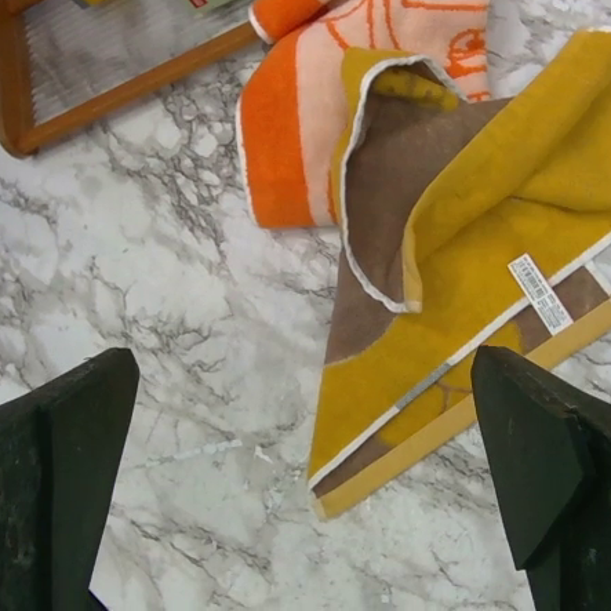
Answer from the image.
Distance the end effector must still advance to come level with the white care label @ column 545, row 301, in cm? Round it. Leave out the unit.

16

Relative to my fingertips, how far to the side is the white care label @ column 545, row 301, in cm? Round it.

right 15

